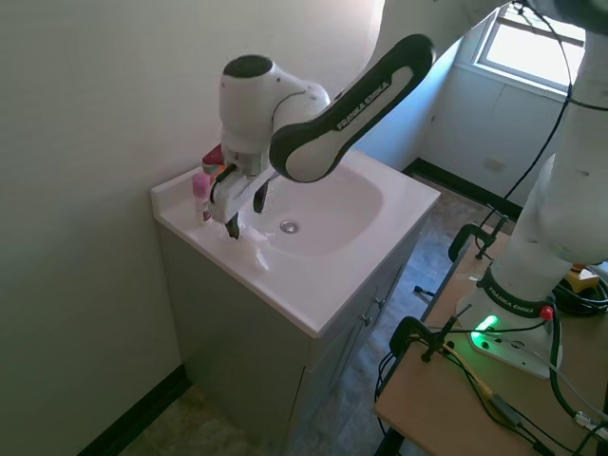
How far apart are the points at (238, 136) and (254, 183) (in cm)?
12.9
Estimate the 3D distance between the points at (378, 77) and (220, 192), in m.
0.30
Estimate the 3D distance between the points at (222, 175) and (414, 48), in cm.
33.6
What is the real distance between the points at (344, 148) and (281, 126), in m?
0.09
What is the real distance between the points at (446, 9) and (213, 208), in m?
0.44
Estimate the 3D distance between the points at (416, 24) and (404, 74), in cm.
5.6
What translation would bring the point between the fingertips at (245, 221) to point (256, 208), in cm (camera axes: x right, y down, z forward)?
2.2, -2.9, 1.8
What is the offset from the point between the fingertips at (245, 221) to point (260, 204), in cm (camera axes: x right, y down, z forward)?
3.2, -3.6, 0.4
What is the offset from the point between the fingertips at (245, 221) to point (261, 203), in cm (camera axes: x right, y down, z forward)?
3.4, -3.9, 0.6
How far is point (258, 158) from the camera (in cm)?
61.9
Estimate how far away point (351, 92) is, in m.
0.47
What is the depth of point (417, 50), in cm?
44.5
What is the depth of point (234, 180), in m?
0.63
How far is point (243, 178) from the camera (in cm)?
64.6
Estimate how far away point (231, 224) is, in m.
0.73
